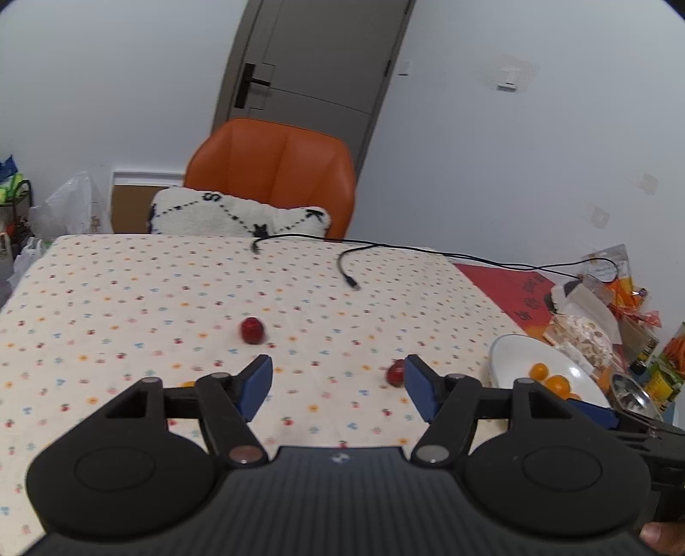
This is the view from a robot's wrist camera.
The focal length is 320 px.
Measure the red mat at pixel <509, 290> to the orange chair at pixel <274, 175>, straight line.
a: 694 millimeters
b: 1499 millimeters
a
Give me the depth of the red mat at pixel <509, 290>.
a: 1190 millimeters
b: 635 millimeters
b
how far the spot at <175, 306> from the spot at <176, 103>
a: 1416 millimeters
b: 702 millimeters
c: 349 millimeters
a
Does the spot at <382, 20> lie beyond 3000 millimeters of the camera?
a: Yes
b: No
b
Distance of the spot at <418, 216> from the lens?
a: 2972 millimeters
b: 6272 millimeters
c: 1408 millimeters
c
How much is the distance from the white cushion at pixel <239, 211> to the spot at <418, 216>?
a: 327 millimeters
b: 458 millimeters
c: 898 millimeters
d: 641 millimeters
c
